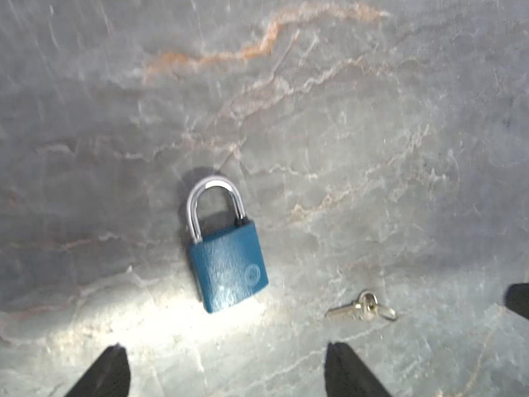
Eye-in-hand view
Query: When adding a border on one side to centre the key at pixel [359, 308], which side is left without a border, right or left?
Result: Left.
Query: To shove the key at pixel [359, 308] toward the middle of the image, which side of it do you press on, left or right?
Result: Right.
